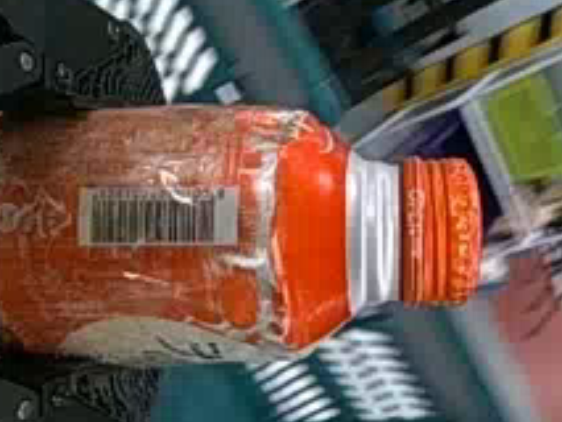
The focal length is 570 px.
- Verify: the point at column 558, row 412 has smaller depth from the camera than the orange bottle seen at column 143, row 233. (yes/no)
- no
- What is the depth value of the point at column 209, row 85?
- 368 millimetres
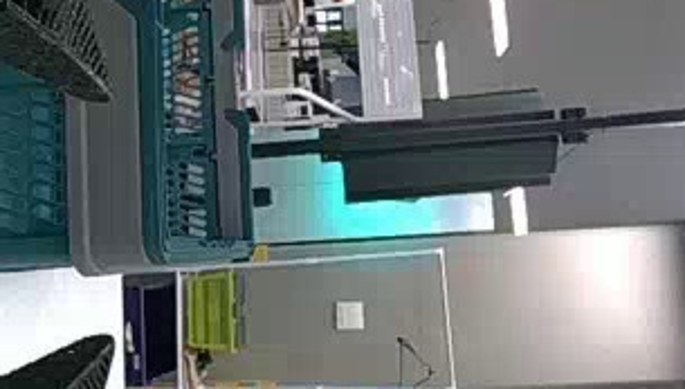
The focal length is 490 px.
- Verify: the teal basket seen at column 10, row 163 has smaller depth from the camera than the point at column 308, row 338. (yes/no)
- yes
- What is the depth value of the point at column 97, row 295?
- 661 millimetres
